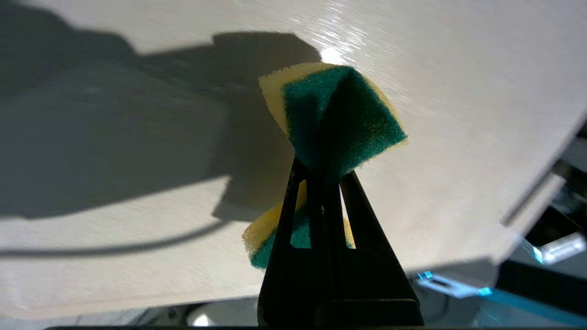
* **the spot at (544, 249) z distance from camera:** 28.3 cm
* **distance from the spot at (547, 239) to the spot at (544, 249):** 1.2 cm
* **the spot at (547, 239) range from camera:** 28.6 cm
* **the spot at (567, 242) camera depth:** 27.1 cm
